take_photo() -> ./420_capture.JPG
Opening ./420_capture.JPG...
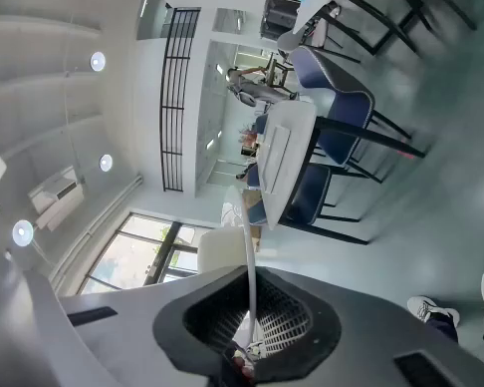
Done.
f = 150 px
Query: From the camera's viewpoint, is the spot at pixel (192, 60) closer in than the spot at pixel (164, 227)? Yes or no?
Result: Yes.
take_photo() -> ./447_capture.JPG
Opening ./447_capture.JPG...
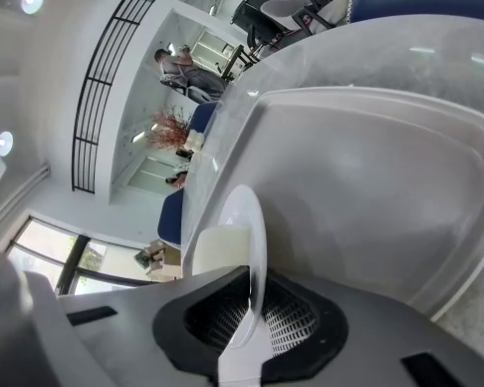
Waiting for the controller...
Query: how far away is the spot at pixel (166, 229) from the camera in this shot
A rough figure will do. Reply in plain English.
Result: Approximately 67 cm.
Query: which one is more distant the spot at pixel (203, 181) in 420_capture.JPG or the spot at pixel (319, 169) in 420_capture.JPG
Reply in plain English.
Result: Farther: the spot at pixel (203, 181) in 420_capture.JPG
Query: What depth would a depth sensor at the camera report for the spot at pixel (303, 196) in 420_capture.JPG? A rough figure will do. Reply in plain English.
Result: Roughly 99 cm from the viewpoint.
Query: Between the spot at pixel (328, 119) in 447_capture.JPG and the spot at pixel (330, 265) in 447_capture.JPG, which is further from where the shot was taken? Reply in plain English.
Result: My answer is the spot at pixel (328, 119) in 447_capture.JPG.
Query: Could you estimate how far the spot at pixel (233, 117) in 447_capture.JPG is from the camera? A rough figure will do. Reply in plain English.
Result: Its depth is about 39 cm.
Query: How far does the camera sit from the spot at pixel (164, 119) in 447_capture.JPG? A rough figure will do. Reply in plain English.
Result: Maybe 56 cm.
